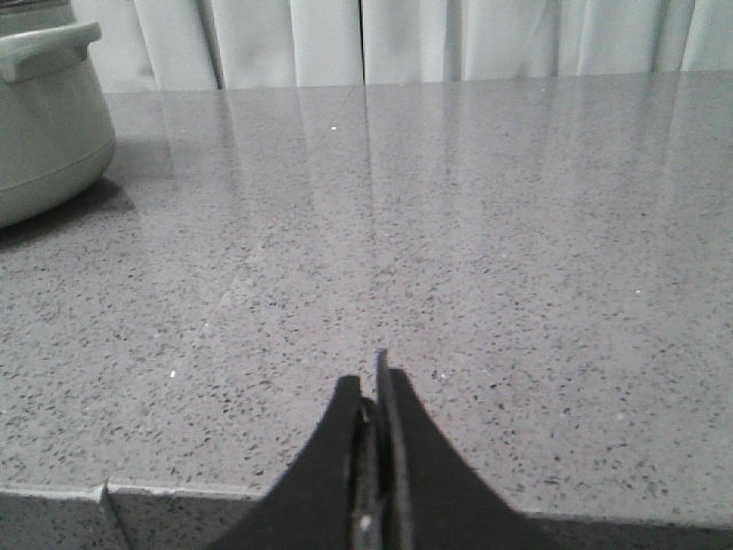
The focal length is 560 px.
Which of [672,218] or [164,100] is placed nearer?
[672,218]

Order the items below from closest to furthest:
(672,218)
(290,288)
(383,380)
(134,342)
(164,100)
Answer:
(383,380), (134,342), (290,288), (672,218), (164,100)

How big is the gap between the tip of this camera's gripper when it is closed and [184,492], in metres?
0.107

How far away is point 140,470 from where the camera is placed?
19.9cm

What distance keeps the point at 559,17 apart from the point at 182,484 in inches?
26.63

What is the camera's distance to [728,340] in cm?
24.1

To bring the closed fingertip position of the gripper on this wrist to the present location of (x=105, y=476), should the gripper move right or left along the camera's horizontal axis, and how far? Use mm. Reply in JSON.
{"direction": "left", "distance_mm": 92}

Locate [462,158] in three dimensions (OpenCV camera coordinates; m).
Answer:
(0.082, -0.085, 0.467)

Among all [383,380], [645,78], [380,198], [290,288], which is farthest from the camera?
[645,78]

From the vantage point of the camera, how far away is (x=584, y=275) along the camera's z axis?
0.294 metres

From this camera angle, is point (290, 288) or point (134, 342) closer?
point (134, 342)

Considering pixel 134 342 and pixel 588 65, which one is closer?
pixel 134 342

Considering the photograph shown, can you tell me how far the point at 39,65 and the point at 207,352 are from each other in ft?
0.732

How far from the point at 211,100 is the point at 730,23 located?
24.59 inches

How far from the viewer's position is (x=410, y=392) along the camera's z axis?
0.103 m

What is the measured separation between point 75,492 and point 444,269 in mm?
197

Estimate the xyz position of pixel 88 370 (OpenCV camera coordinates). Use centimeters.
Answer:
(-12.1, 4.8, 25.1)

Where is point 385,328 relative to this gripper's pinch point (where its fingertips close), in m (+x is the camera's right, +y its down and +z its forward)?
(0.007, -0.001, 0.147)

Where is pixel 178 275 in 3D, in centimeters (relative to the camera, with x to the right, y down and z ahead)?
(-10.5, 0.8, 32.2)

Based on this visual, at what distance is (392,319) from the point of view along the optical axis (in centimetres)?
27.0

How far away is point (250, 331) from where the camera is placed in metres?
0.269

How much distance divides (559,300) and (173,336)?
0.613 feet

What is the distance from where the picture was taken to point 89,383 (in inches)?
9.55

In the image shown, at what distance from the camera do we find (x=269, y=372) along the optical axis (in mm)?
241

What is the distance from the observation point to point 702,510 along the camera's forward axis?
0.565ft

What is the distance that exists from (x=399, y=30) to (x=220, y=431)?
0.613 metres

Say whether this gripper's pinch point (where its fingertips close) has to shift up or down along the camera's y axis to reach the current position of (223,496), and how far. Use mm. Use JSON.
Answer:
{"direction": "down", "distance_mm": 46}
